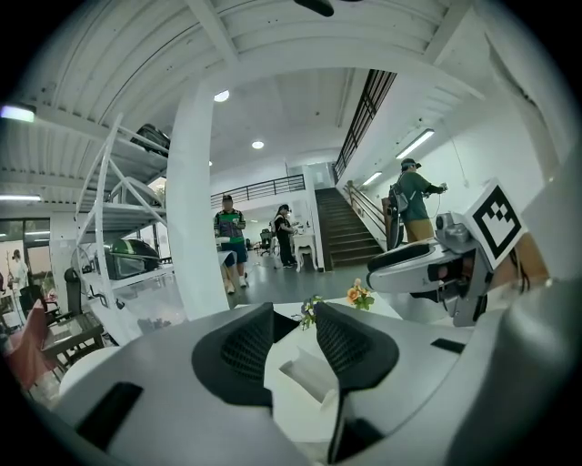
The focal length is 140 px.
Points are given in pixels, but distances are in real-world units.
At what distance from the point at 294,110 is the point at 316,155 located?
2346 millimetres

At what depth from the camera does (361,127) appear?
105.96 inches

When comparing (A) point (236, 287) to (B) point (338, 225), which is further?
(B) point (338, 225)

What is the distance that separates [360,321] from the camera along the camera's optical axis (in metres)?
0.071

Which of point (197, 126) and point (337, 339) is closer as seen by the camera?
point (337, 339)

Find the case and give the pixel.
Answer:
[306,377]

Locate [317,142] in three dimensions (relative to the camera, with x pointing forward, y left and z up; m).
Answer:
(5.502, -1.157, 4.224)

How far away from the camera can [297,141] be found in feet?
18.252

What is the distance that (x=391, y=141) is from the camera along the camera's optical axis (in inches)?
89.50

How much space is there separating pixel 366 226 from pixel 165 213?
3855 millimetres

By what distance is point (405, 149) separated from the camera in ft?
6.822

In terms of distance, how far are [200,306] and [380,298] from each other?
3.439ft

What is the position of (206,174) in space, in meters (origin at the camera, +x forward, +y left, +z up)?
(0.908, 0.654, 0.470)

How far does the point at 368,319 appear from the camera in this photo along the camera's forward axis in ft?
0.238

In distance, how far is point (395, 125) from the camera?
1.767 m

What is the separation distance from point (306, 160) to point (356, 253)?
5.165 meters

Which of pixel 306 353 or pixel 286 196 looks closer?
pixel 306 353

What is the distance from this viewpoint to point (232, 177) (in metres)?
6.574
